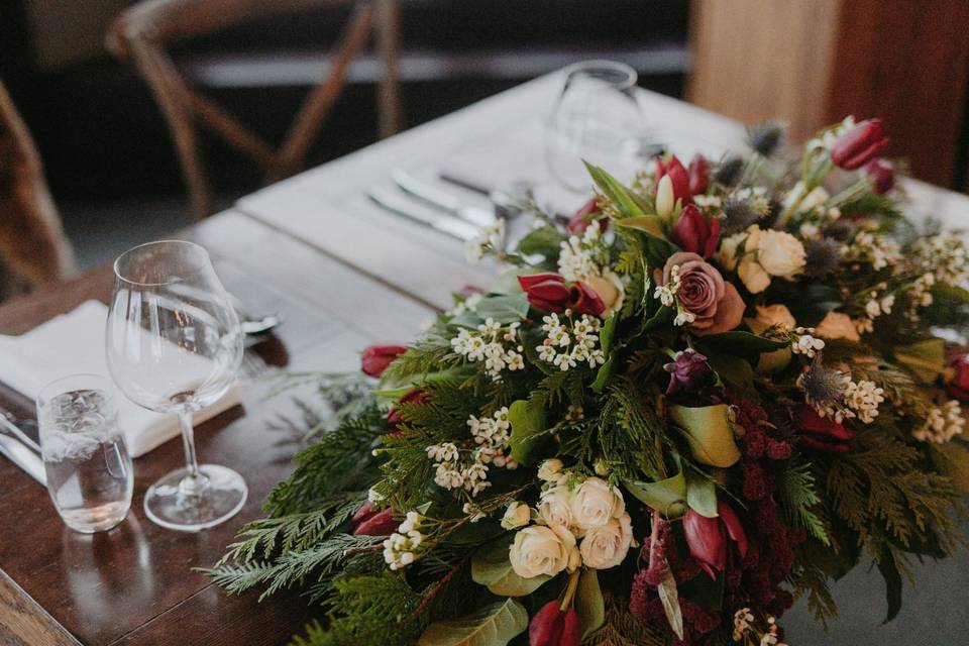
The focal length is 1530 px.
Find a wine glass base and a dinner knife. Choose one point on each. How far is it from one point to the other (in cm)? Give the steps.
Wine glass base: at (197, 504), depth ≈ 112.7 cm
Dinner knife: at (423, 215), depth ≈ 153.5 cm
Difference across the image ≈ 28.5 cm
Depth difference = 153.5 − 112.7 = 40.8 cm
Distance = √(difference across the image² + depth difference²) = √(28.5² + 40.8²) = 49.8 cm
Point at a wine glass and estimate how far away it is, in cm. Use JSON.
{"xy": [177, 367], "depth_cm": 105.9}
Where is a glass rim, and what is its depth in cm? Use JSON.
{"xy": [159, 243], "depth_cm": 110.2}
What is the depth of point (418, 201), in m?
1.569
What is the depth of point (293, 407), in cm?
123.7
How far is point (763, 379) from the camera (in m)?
1.072
